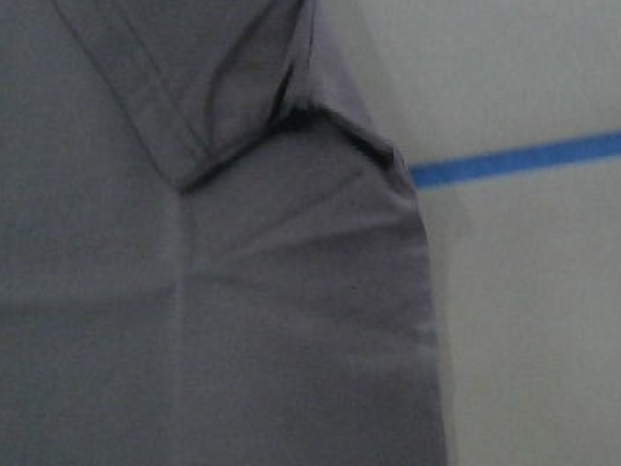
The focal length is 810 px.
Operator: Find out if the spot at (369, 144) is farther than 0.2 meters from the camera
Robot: Yep.
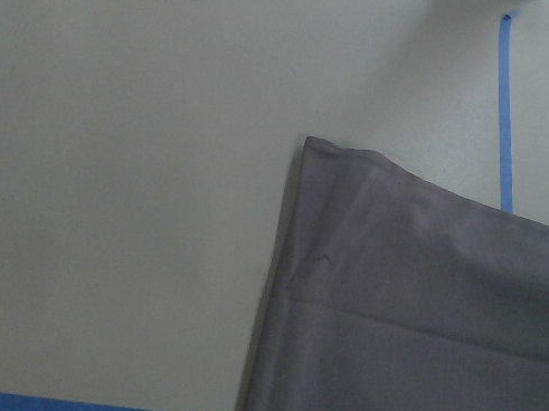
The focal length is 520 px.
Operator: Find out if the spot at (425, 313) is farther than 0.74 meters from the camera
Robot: Nope.
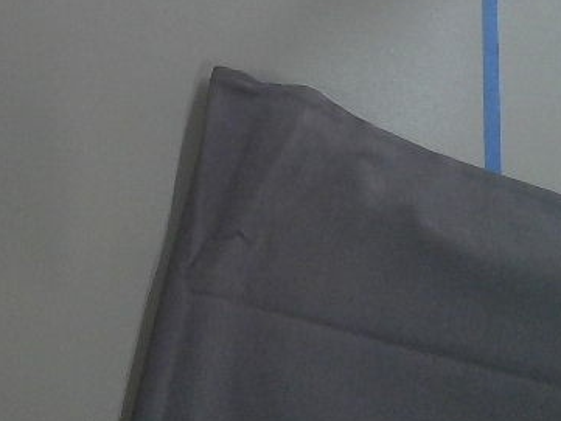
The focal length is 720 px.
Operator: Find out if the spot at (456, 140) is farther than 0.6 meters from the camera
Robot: Nope.
